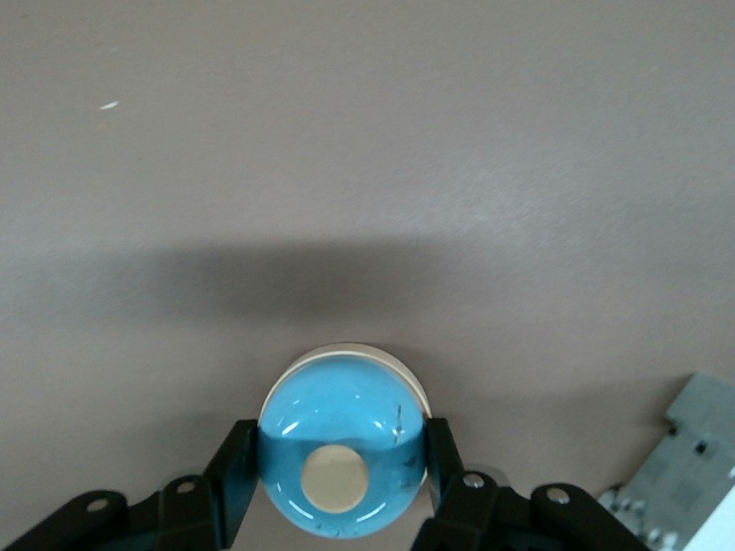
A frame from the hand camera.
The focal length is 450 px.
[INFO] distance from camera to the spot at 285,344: 0.17 meters
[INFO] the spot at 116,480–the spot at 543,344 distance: 0.18 meters
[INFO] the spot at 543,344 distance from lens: 0.17 meters
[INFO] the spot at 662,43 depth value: 0.16 meters
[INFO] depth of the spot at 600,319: 0.16 meters
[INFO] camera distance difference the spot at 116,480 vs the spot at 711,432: 0.03 meters
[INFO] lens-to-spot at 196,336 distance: 0.17 meters
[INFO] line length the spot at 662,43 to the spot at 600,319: 0.10 meters
